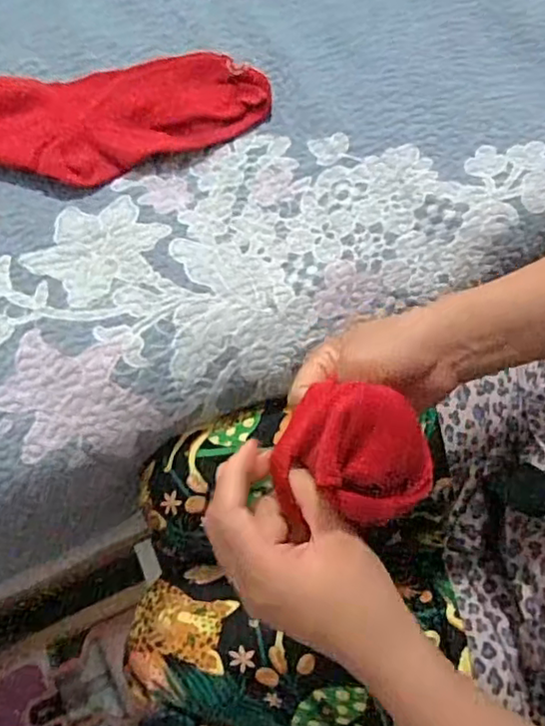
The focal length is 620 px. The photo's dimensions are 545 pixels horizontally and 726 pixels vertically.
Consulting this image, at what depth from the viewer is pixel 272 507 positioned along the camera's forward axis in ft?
1.104

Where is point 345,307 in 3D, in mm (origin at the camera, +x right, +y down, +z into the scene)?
(53, -39, 430)

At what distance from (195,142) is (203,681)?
0.380 metres

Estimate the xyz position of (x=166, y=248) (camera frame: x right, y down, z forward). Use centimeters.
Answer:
(-7.2, -8.2, 44.8)

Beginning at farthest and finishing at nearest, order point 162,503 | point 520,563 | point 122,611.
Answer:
point 122,611
point 162,503
point 520,563

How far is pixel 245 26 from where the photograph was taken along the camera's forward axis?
1.650ft

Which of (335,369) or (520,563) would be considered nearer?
(335,369)

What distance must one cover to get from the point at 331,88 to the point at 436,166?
0.345 ft

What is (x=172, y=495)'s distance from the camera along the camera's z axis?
0.437 metres

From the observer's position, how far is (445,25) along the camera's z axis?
48.0cm

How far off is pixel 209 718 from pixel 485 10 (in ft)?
1.867

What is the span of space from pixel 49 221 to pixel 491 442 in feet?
1.164

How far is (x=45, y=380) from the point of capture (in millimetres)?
425

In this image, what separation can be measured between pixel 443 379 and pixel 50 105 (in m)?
0.356

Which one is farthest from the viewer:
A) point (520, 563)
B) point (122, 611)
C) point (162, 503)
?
point (122, 611)

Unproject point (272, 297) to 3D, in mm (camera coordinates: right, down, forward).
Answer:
(2, -46, 432)

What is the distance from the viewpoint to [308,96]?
1.563 feet

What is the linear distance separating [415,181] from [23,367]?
0.979 feet

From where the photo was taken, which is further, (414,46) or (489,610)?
(414,46)

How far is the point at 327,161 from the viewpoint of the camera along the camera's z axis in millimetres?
460

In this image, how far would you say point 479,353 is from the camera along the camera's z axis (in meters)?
0.351

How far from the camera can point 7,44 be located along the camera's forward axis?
0.522m

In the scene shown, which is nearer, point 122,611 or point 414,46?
point 414,46
